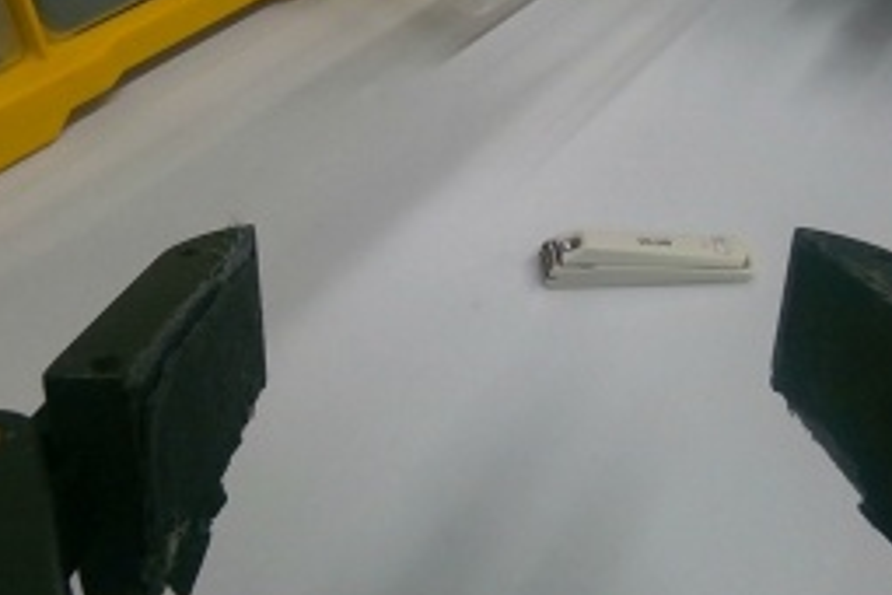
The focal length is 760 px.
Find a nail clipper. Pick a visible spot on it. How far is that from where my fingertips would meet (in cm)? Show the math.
Where the fingertips would meet: at (519, 278), depth ≈ 11.4 cm
Nail clipper: at (645, 257), depth ≈ 24.3 cm
Ahead = object depth − fingertip depth = 24.3 − 11.4 = 12.9 cm
Right of the fingertips ≈ 5.1 cm
Down from the fingertips ≈ 0.2 cm
Distance = √(ahead² + right² + down²) = √(12.9² + 5.1² + 0.2²) = 13.9 cm
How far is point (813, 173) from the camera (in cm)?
29.2
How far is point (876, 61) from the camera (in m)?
0.35
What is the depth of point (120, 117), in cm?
28.0
